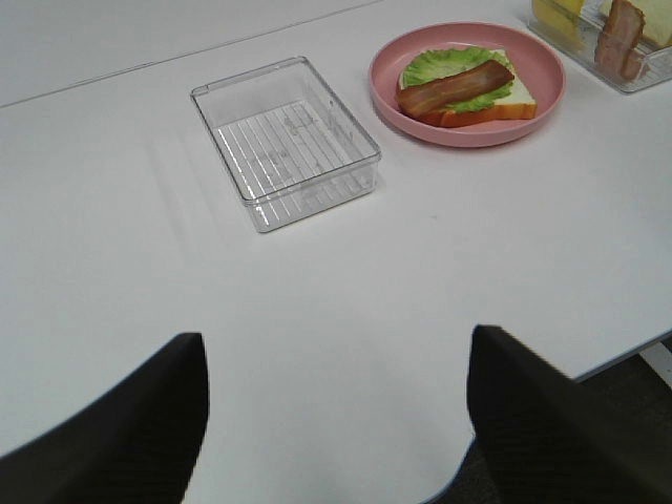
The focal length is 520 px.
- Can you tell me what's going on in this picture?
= A gripper's two dark fingertips reach over a white table that holds an empty clear tray, a pink plate of food, and another clear container with food at the upper right.
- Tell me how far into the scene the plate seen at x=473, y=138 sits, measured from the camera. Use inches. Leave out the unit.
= 20
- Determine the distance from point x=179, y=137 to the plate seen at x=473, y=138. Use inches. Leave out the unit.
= 12
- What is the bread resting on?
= The bread is on the pink plate, beneath the lettuce and bacon.
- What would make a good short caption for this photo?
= Building a bacon and lettuce sandwich
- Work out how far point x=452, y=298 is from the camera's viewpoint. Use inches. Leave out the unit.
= 16
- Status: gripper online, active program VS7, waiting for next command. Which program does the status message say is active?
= The active program is VS7.
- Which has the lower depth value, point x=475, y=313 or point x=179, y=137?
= point x=475, y=313
